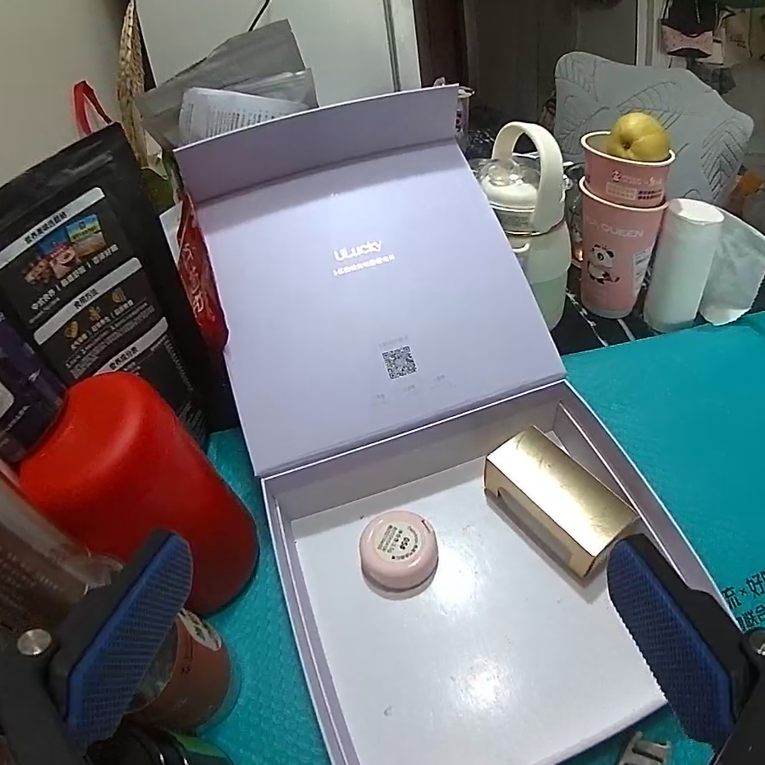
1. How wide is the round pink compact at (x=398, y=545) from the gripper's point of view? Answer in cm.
4.8 cm.
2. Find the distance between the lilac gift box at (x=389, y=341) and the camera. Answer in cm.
33.7 cm.
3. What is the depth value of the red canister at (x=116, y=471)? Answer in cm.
21.6 cm.
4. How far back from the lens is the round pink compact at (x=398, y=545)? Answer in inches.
12.0 in.
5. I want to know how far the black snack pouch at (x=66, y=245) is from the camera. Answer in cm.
25.6 cm.
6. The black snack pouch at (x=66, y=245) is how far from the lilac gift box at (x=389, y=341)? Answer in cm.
22.4 cm.
